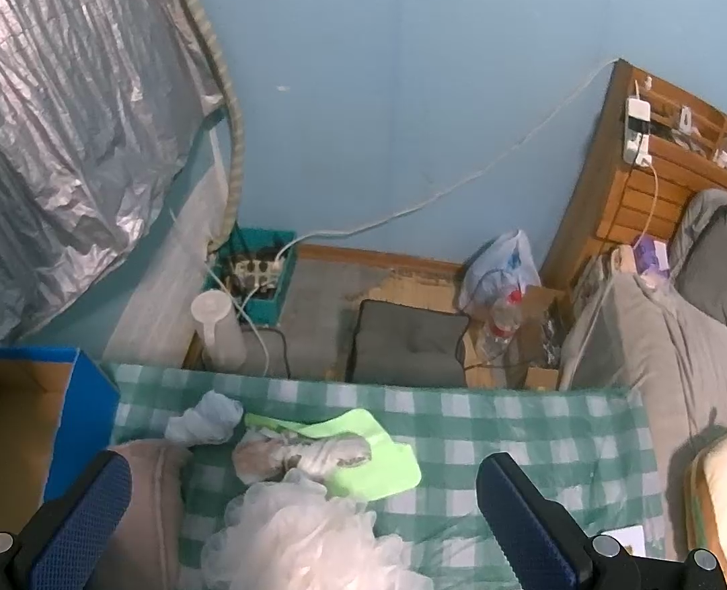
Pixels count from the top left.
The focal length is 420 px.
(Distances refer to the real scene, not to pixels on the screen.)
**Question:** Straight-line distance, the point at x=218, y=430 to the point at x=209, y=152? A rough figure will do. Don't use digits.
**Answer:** one hundred eleven centimetres

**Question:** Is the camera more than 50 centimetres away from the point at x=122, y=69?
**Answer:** yes

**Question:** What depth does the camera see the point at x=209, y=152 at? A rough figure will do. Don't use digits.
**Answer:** one hundred twenty-five centimetres

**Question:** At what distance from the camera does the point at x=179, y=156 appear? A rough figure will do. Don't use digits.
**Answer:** eighty-six centimetres

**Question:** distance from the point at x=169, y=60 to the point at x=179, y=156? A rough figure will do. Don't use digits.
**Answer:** twenty-six centimetres

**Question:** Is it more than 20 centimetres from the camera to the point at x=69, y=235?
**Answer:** yes

